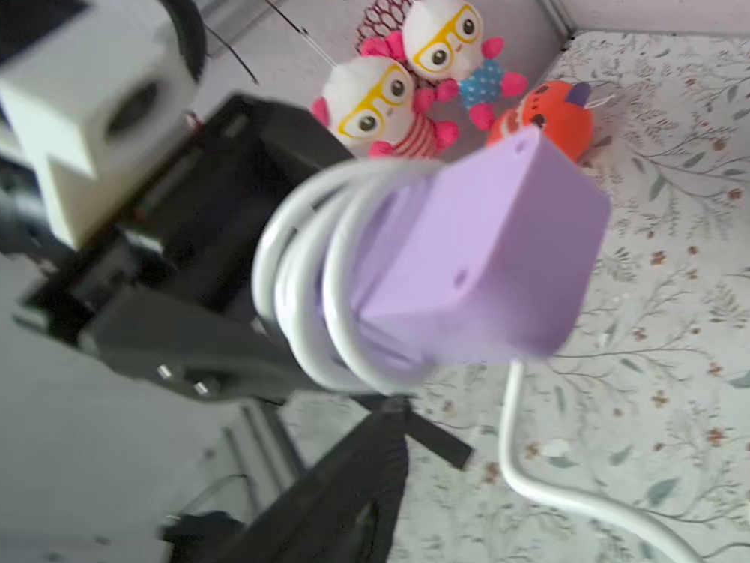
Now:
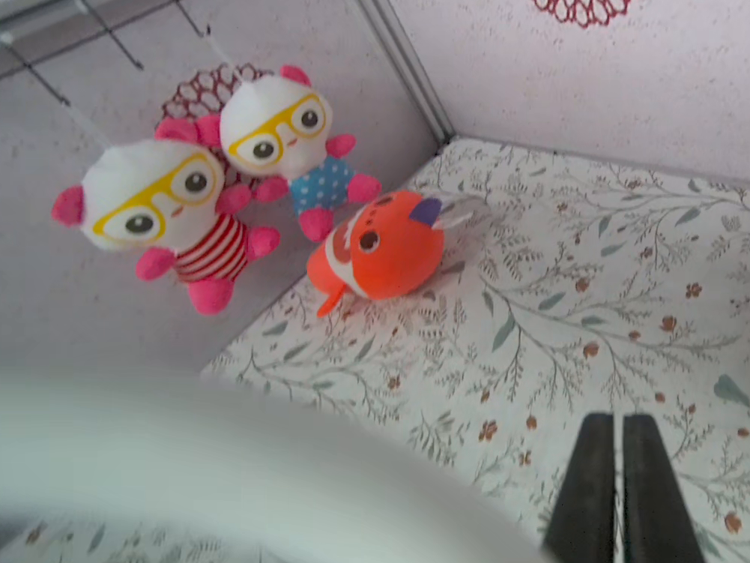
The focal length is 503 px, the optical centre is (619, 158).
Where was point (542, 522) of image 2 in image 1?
[713, 315]
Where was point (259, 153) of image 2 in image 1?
[436, 60]
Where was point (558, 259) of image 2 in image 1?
[694, 126]
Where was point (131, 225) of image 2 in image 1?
[362, 125]
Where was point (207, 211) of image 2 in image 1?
[408, 111]
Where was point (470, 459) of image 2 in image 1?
[648, 278]
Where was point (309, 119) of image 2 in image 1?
[468, 27]
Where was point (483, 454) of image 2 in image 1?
[658, 274]
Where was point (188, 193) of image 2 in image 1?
[394, 96]
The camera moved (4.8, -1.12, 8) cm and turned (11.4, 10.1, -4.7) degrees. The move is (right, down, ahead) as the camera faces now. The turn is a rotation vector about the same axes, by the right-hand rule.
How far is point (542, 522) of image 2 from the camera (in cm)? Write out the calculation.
In image 1: (713, 315)
Lens distortion: small, but non-square pixels can throw off triangulation
Depth by eye ≈ 36.2 cm
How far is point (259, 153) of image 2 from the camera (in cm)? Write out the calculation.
In image 1: (436, 60)
Lens distortion: small
Without the rotation = (436, 60) rotated by (-11.4, -10.1, 4.7) degrees = (338, 138)
Shift in x = 338 - 259 = 79 px
Pixels from centre = 338 - 619 = -281 px
Depth = (focal length · move right - pixels from centre · move ahead) / shift = (503 · 4.8 - (-281) · 8) / 79 = (2414.4 - (-2248)) / 79 = 4662.4 / 79 = 59.0 cm
